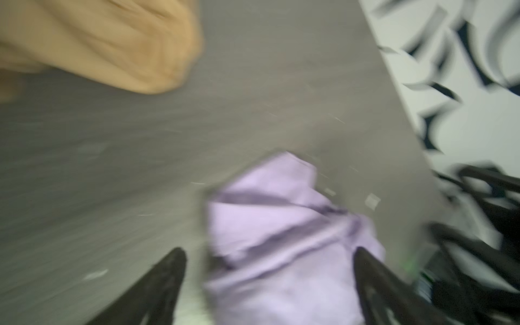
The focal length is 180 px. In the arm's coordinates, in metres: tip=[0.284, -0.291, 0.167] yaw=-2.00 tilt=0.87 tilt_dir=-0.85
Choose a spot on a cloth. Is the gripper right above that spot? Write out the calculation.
Cloth: at (284, 239)
Going straight down, the gripper lands at: (215, 237)
Offset right in the image ≈ 0.079 m
Offset up in the image ≈ -0.005 m
Image right, in the arm's axes = (cos(yaw), sin(yaw)) = (cos(-2.00), sin(-2.00)) = (-0.416, -0.909)
Image up, in the arm's axes = (-sin(yaw), cos(yaw)) = (0.909, -0.416)
Move = offset right * image right + offset up * image up = 0.079 * (-0.416, -0.909) + (-0.005) * (0.909, -0.416) = (-0.037, -0.070) m
Target = tip + move = (0.284, -0.291) + (-0.037, -0.070) = (0.247, -0.361) m
Length of the move = sqrt((-0.037)^2 + (-0.070)^2) = 0.079 m
Lined up (within 0.02 m)? 0.079 >= 0.02, so no
